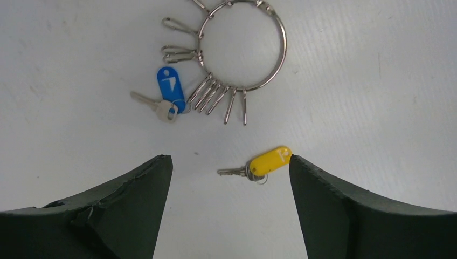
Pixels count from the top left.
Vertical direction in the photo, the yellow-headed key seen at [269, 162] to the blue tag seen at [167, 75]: up.
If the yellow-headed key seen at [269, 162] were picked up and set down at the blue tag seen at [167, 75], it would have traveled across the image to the left.
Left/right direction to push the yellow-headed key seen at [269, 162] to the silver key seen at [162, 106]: left.
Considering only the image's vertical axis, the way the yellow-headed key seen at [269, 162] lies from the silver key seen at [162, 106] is down.
